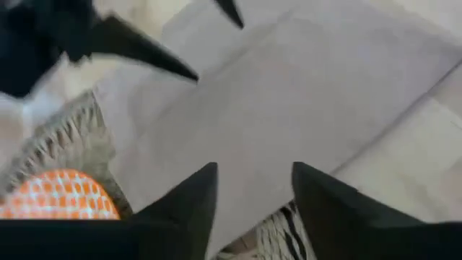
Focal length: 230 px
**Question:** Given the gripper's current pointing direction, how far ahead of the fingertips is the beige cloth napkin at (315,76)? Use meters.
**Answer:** 0.099

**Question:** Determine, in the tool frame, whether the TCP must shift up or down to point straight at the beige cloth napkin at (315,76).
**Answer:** up

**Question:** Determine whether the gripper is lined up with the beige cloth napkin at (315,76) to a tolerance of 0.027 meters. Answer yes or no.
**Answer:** No

